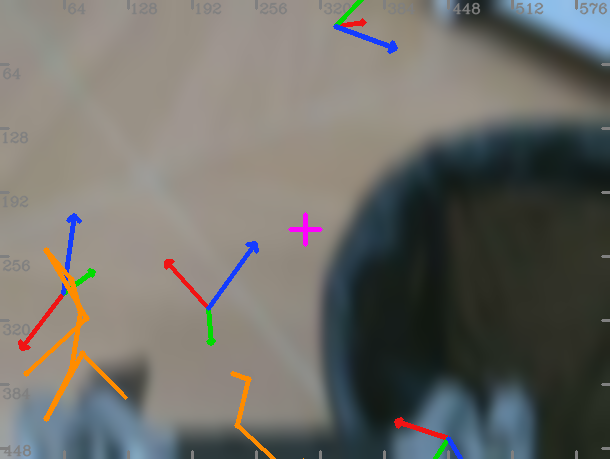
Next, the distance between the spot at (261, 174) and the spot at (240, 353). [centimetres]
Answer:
21.7
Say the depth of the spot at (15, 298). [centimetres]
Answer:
52.3
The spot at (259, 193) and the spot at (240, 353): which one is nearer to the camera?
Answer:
spot at (240, 353)
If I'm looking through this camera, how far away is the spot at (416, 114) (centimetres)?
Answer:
73.1
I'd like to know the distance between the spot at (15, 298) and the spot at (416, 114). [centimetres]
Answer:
47.3
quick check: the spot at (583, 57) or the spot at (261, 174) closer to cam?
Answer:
spot at (261, 174)
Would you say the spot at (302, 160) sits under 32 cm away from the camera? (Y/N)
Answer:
N
